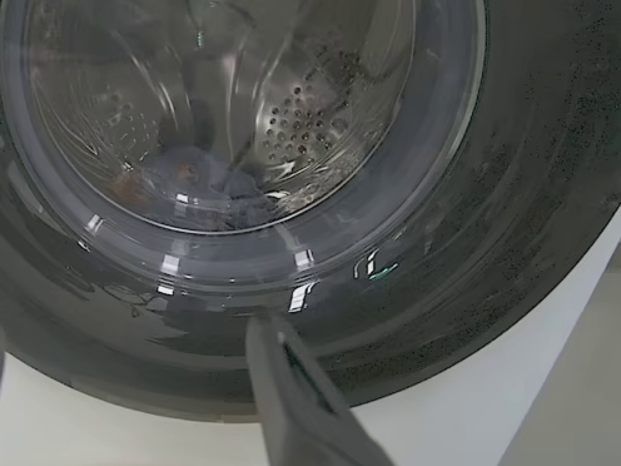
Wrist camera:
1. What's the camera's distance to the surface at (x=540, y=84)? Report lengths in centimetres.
37.0cm
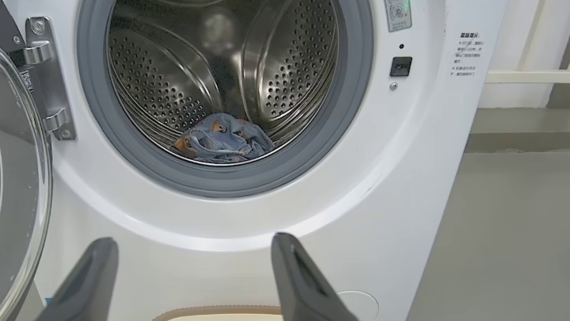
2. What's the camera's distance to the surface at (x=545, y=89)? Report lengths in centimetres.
148.1cm
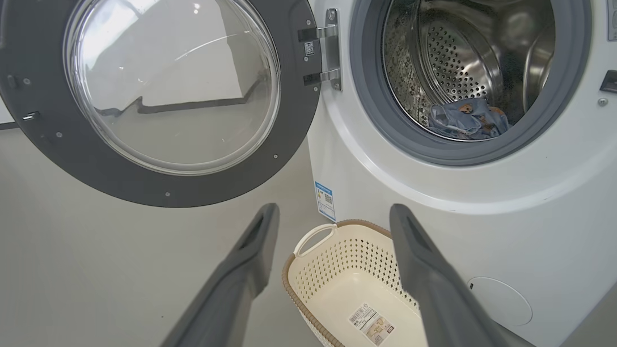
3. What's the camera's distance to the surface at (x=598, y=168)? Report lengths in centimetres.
26.5cm
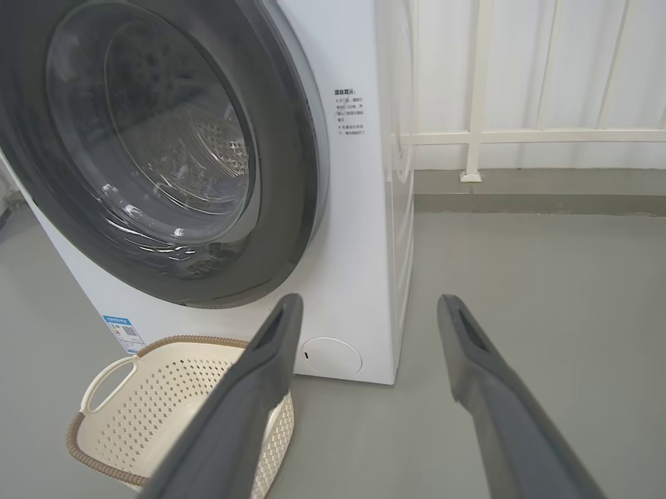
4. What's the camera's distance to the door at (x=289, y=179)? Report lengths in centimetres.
34.4cm
